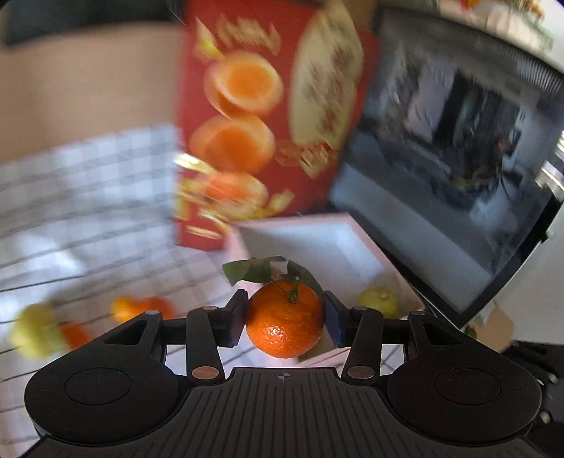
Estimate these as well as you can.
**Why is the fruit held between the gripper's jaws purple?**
It isn't purple; it's orange.

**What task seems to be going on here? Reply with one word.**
Sorting

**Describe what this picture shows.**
A black gripper holds an orange fruit with green leaves above a light surface, with a white container, more fruit and a red package printed with oranges nearby.

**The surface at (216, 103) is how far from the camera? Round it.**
Its depth is about 0.25 meters.

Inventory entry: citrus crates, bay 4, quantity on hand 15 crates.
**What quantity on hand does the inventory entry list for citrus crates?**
15 crates

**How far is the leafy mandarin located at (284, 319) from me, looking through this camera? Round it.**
It's about 0.12 meters away.

